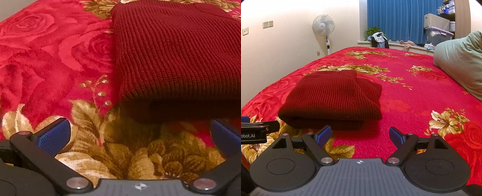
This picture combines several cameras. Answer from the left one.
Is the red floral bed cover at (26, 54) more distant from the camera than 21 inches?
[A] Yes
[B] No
[B]
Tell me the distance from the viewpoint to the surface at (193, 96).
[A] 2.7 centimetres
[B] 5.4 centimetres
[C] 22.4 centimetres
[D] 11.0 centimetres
[C]
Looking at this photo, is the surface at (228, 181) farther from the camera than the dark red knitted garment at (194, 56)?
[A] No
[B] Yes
[A]
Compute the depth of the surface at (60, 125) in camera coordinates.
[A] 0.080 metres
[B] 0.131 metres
[B]
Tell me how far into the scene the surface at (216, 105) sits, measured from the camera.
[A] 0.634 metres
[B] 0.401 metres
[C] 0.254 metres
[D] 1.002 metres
[C]
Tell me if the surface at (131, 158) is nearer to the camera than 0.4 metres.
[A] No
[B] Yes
[B]
